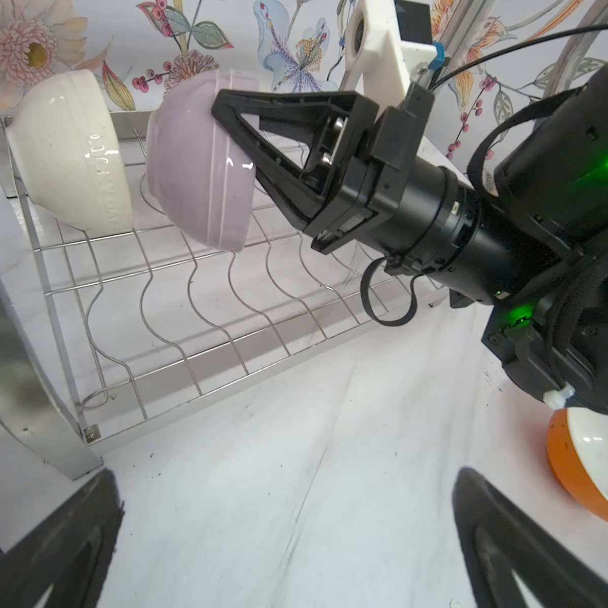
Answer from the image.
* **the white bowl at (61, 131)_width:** 7.1cm.
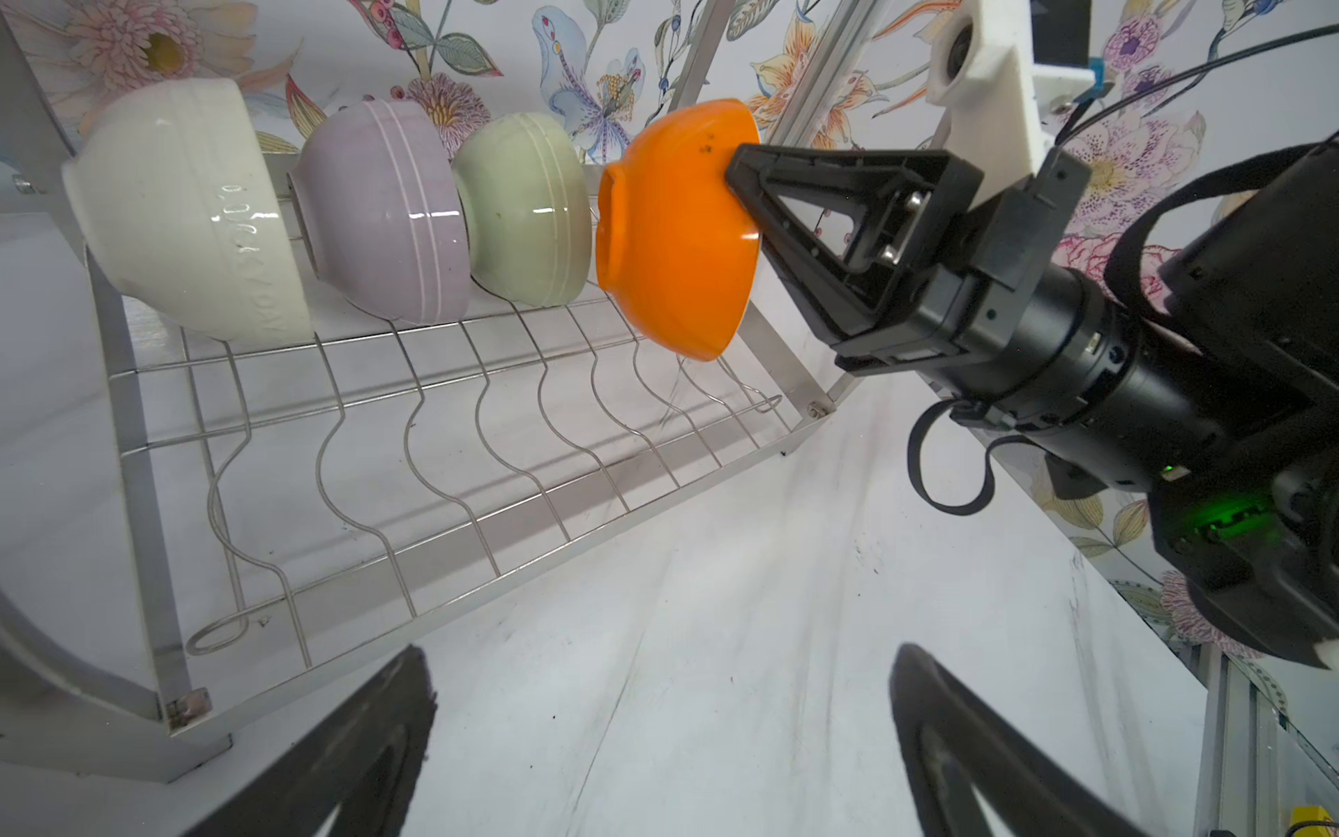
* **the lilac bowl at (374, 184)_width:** 7.5cm.
